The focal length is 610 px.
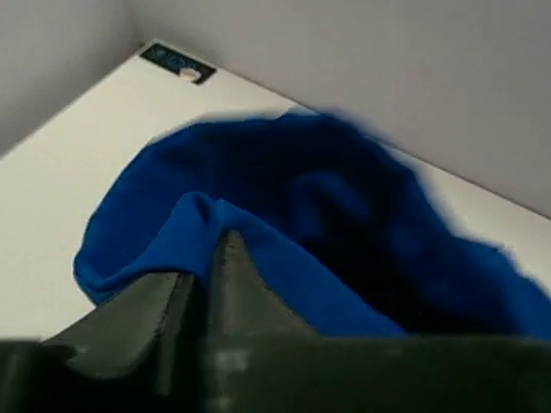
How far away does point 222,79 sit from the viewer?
713 mm

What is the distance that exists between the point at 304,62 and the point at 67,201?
0.28 m

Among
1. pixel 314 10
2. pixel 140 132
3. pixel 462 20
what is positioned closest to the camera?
pixel 462 20

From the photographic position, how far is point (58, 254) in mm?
570

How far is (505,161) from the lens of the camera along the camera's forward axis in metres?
0.54

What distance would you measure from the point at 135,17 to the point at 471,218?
495mm

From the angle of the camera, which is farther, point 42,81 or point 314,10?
point 42,81

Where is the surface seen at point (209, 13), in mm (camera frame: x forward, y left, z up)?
(667, 74, 217)

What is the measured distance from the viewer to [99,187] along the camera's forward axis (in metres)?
0.62

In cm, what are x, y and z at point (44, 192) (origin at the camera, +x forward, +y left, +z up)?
(62.2, 24.3, 1.4)

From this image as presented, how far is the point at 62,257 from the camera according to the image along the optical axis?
56.8 cm

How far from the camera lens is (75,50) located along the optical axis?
0.74 meters

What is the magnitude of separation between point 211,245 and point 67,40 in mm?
673

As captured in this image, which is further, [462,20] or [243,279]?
[462,20]

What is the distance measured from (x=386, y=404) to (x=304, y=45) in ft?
1.96

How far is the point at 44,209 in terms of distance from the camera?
1.989 feet

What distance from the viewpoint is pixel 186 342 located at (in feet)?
0.28

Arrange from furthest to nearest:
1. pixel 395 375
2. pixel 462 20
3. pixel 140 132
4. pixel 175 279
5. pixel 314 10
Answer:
pixel 140 132
pixel 314 10
pixel 462 20
pixel 175 279
pixel 395 375

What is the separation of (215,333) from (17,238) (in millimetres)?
559

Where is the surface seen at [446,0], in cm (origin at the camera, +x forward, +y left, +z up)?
(46.6, -13.1, 15.8)

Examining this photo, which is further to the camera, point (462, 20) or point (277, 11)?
point (277, 11)

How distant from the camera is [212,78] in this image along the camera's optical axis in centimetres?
71.6
